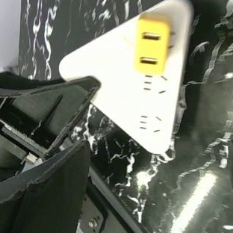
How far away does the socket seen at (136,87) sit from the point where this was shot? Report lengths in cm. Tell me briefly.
I'd say 27.3 centimeters.
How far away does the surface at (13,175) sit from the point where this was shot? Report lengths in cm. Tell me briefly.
I'd say 33.3 centimeters.
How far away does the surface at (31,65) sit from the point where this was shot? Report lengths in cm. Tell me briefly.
I'd say 56.4 centimeters.
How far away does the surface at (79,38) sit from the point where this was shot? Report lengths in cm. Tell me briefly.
I'd say 41.5 centimeters.
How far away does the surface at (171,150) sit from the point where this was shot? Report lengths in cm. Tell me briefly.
I'd say 32.4 centimeters.
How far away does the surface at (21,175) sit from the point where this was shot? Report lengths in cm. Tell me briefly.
I'd say 10.5 centimeters.
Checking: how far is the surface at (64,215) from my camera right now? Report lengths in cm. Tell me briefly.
About 11.7 centimeters from the camera.
